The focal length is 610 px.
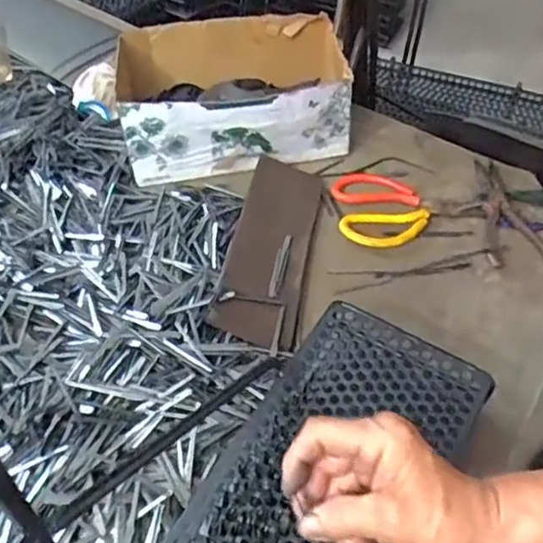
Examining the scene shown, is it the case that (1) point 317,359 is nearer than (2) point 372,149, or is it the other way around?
(1) point 317,359

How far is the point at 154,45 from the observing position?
0.825 meters

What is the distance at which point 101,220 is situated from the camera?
707mm

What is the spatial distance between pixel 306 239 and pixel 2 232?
349mm

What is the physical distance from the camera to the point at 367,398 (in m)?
0.484

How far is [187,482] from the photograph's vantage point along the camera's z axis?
502mm

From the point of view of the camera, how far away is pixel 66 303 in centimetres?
62.4

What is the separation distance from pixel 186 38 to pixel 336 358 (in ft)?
1.712

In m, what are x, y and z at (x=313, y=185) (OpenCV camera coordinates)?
(0.052, -0.106, 0.753)

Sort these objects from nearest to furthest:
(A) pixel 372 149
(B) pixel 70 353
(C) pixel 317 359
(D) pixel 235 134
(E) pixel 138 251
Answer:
(C) pixel 317 359
(B) pixel 70 353
(E) pixel 138 251
(D) pixel 235 134
(A) pixel 372 149

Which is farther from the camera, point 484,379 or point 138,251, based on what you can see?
point 138,251

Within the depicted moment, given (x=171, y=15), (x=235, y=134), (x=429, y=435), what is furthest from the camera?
(x=171, y=15)

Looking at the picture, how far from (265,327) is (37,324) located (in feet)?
0.752

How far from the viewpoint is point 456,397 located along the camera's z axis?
49.0 centimetres

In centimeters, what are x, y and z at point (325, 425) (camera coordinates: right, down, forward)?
(3.0, 8.8, 35.4)

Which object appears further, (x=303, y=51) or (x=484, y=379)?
(x=303, y=51)

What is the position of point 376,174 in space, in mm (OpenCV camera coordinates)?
(131, -121, 765)

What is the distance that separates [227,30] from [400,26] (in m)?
1.464

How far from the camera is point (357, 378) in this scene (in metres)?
0.496

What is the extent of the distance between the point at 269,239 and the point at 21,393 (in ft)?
0.965

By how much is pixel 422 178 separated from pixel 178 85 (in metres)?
0.368

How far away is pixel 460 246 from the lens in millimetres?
693

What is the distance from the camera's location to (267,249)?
0.660m
